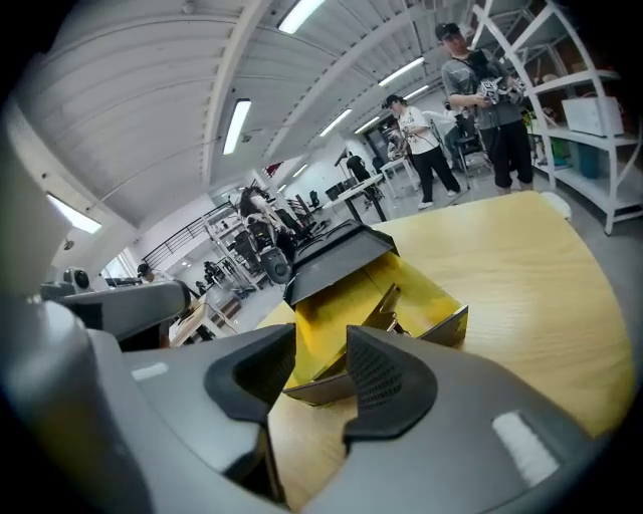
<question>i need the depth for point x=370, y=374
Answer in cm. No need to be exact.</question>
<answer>8 cm</answer>
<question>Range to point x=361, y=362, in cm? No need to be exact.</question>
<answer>9 cm</answer>
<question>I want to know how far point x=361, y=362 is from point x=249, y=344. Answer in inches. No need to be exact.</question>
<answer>3 in</answer>
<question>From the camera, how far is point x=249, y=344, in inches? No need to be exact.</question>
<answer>3 in</answer>
